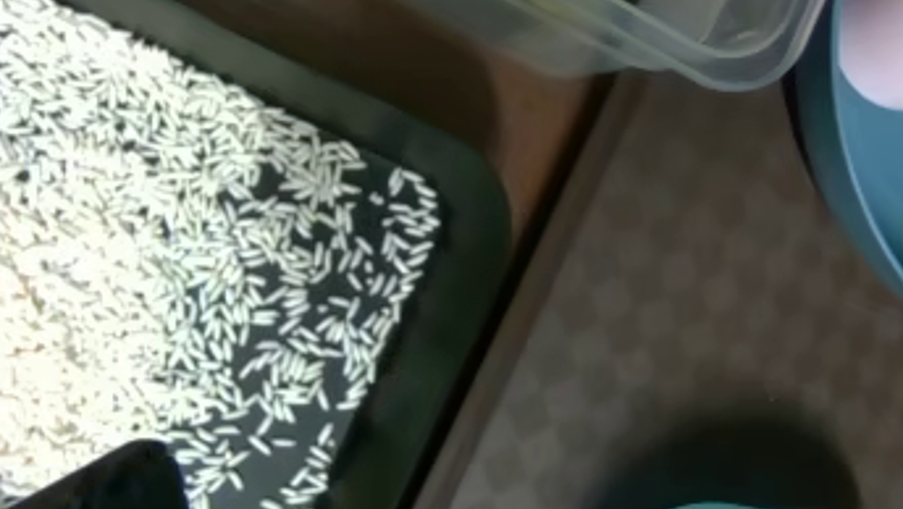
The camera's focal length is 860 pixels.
### How far must the arm move sideways so the gripper is aligned with the black tray @ <397, 428> (metres)?
The lateral shift required before the jaws line up with the black tray @ <397, 428> is 0.052 m left.

### Along the tool's pointing axis, how far past the tip is the black tray @ <397, 428> (metres)?
In the pointing direction, the distance still to close between the jaws and the black tray @ <397, 428> is 0.120 m.

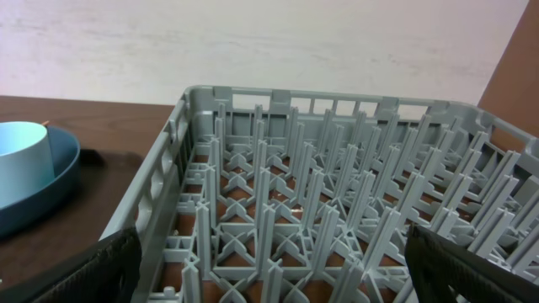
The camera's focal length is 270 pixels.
### How far must the arm move sideways so the gripper is aligned with the grey rack @ <343, 172> (metres)?
The lateral shift required before the jaws line up with the grey rack @ <343, 172> is 0.095 m right.

### Along the tool's pointing axis, how far past the tip is the brown tray @ <64, 232> (metres)?
In the pointing direction, the distance still to close between the jaws and the brown tray @ <64, 232> is 0.150 m.

